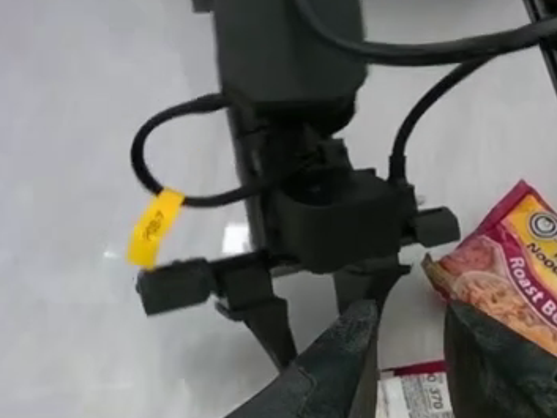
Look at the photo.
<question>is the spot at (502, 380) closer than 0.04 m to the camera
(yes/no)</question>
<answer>No</answer>
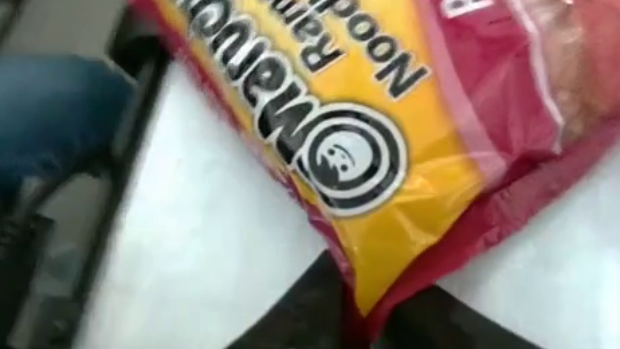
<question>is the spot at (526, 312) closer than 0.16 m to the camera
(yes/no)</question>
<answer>Yes</answer>
